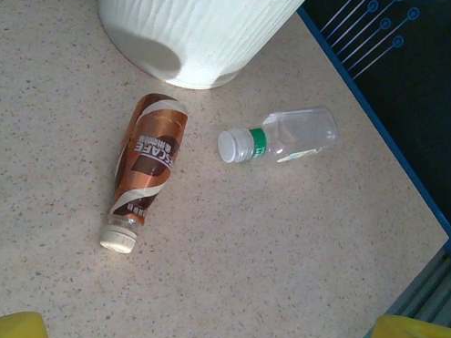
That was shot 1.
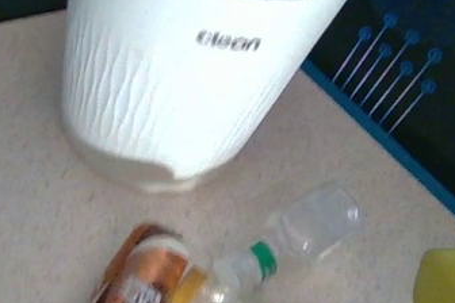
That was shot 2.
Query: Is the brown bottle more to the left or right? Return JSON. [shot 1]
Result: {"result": "left"}
